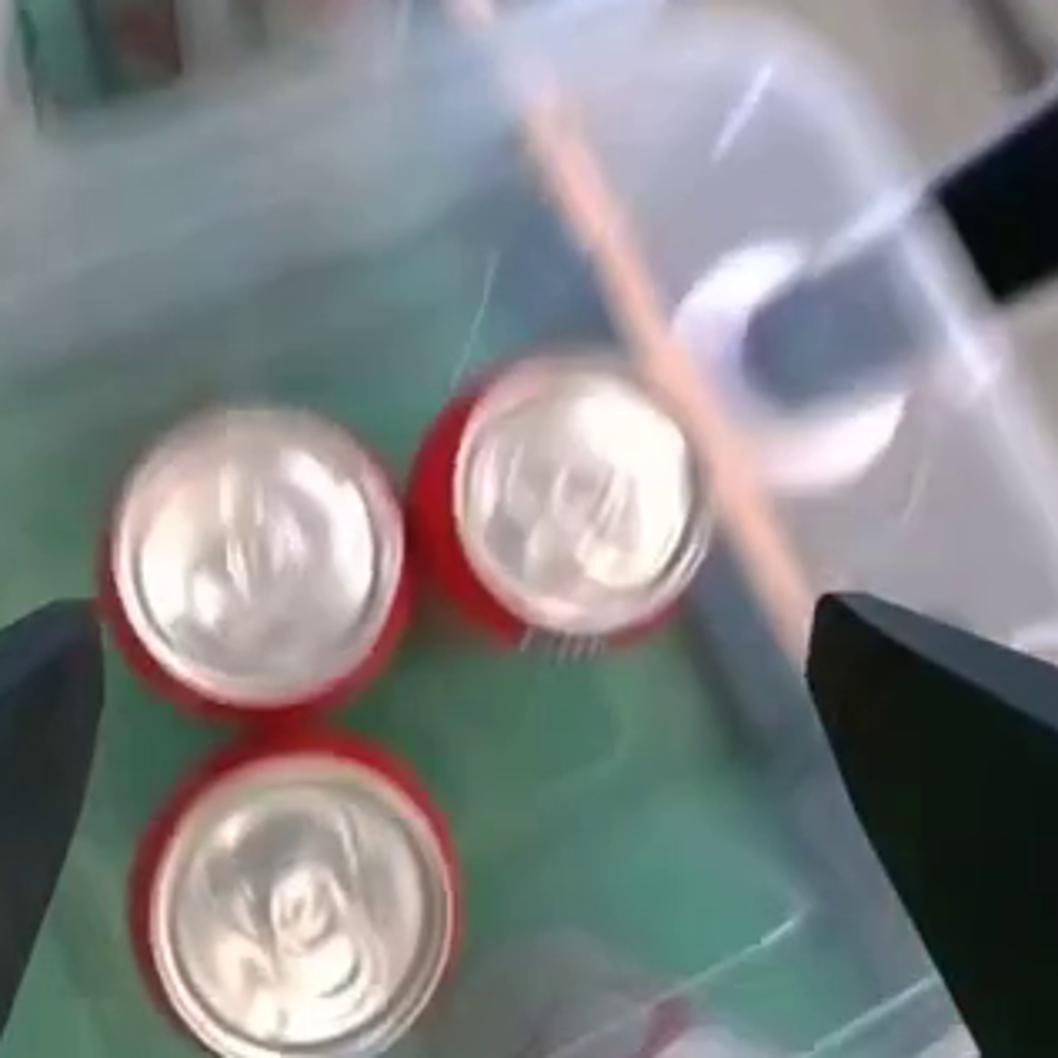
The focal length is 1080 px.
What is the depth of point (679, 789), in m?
0.331
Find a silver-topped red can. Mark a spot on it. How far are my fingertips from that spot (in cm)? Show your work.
Where the fingertips would meet: pixel (484, 661), depth ≈ 10.9 cm
Silver-topped red can: pixel (562, 525), depth ≈ 21.8 cm
Forward = object depth - fingertip depth = 21.8 - 10.9 = 10.9 cm
Right of the fingertips ≈ 2.6 cm
Down from the fingertips ≈ -0.9 cm
Distance = sqrt(forward^2 + right^2 + down^2) = sqrt(10.9^2 + 2.6^2 + (-0.9)^2) = 11.2 cm
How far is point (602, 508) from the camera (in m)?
0.220
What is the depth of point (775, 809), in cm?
32.4
